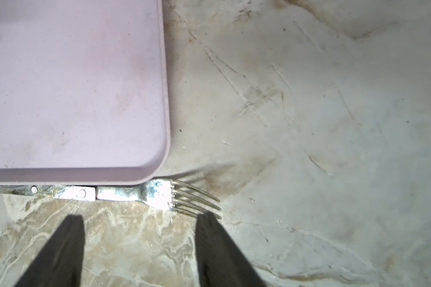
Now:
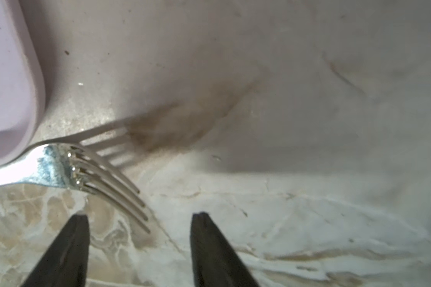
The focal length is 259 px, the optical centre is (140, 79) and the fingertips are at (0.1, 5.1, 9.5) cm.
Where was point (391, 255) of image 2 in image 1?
[354, 280]
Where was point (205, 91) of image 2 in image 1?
[248, 160]
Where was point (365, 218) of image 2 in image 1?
[336, 251]
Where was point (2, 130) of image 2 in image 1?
[135, 166]
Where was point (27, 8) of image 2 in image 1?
[166, 107]
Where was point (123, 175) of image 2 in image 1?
[200, 202]
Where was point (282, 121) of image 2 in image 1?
[286, 182]
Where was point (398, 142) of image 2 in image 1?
[346, 202]
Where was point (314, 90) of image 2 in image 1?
[301, 167]
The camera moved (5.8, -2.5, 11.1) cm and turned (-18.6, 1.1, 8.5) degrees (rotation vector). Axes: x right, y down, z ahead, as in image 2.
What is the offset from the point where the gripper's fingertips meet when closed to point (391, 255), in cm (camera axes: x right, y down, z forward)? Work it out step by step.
Same point in image 1: (354, 280)
Lens distortion: small
Corrected for the turn = (354, 280) rotated by (18.6, -1.1, -8.5) degrees = (332, 142)
Parallax in y = 142 − 255 = -113 px
Pixels from centre = 142 − 79 = 63 px
Depth = (focal length × move down − pixels from centre × move ahead) / parallax = (259 × (-2.5) − 63 × 11.1) / (-113) = (-647.5 − 699.3) / (-113) = -1346.8 / (-113) = 11.9 cm
Right of the camera ≈ 11.6 cm
Down from the camera ≈ 7.5 cm
From the fingertips = (right, down, depth) − fingertips = (11.6, 7.5, 11.9) − (0.1, 5.1, 9.5) = (11.5, 2.4, 2.4) cm
Between the fingers? no
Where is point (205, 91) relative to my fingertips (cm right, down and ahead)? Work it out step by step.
Same point in image 1: (248, 160)
Lens distortion: small
Corrected for the turn = (248, 160) rotated by (18.6, -1.1, -8.5) degrees = (243, 58)
Parallax in x = 243 − 205 = 38 px
Pixels from centre = 243 − 140 = 103 px
Depth = (focal length × move right − pixels from centre × move ahead) / parallax = (259 × 5.8 − 103 × 11.1) / 38 = (1502.2 − 1143.3) / 38 = 358.9 / 38 = 9.4 cm
Right of the camera = (x − centre x) × depth / focal length = (205 − 140) × 9.4 / 259 = 2.4 cm
Down from the camera = (y − centre y) × depth / focal length = (91 − 79) × 9.4 / 259 = 0.4 cm
From the fingertips = (right, down, depth) − fingertips = (2.4, 0.4, 9.4) − (0.1, 5.1, 9.5) = (2.3, -4.7, -0.1) cm
Between the fingers? no
